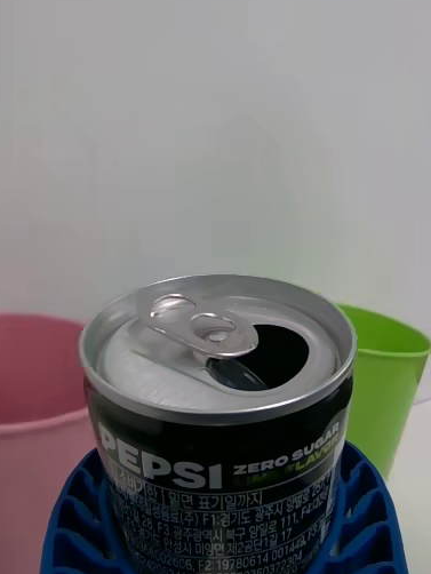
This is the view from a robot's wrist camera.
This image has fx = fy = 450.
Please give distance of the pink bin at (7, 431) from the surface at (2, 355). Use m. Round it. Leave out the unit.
0.15
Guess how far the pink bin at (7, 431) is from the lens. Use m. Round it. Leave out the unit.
0.21
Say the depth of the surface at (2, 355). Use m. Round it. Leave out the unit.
0.35
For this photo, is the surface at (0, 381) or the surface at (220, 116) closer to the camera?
surface at (0, 381)
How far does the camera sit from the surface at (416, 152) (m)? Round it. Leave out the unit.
0.59
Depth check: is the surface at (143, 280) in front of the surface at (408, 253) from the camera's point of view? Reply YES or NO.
YES.
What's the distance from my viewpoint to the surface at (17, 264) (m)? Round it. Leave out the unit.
0.37
